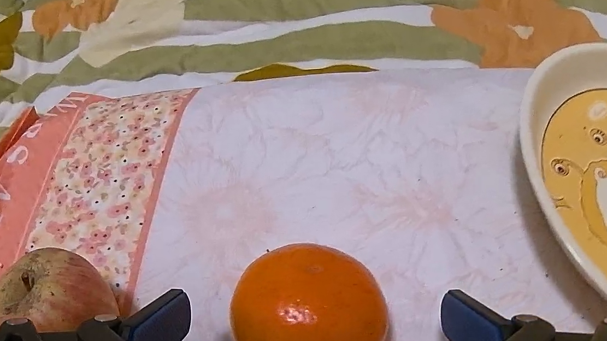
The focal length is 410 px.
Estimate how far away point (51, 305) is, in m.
0.143
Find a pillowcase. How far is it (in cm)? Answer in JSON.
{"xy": [1, 211], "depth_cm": 25.3}
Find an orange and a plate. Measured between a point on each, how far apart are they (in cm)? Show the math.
Orange: pixel (310, 316), depth ~ 13.0 cm
Plate: pixel (534, 118), depth ~ 19.2 cm
Gap across the image ~ 14.5 cm
Depth gap = 19.2 - 13.0 = 6.2 cm
Total distance = sqrt(gap across the image**2 + depth gap**2) = sqrt(14.5**2 + 6.2**2) = 15.8 cm
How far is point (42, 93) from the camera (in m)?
0.675
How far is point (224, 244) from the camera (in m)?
0.214
